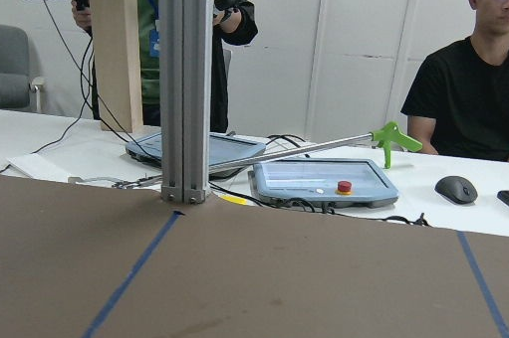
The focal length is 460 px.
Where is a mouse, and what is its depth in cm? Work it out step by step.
Position in the image: (456, 188)
Endpoints: (439, 180), (475, 198)
Size in the image = √((475 − 439)² + (198 − 180)²) = 40 px
Physical size ≈ 8.9 cm
Distance from the camera = focal length × physical size ÷ size in the image = 460 × 8.9 ÷ 40 = 102.3 cm
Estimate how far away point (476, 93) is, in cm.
156.2
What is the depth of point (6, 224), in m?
0.591
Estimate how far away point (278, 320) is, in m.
0.458
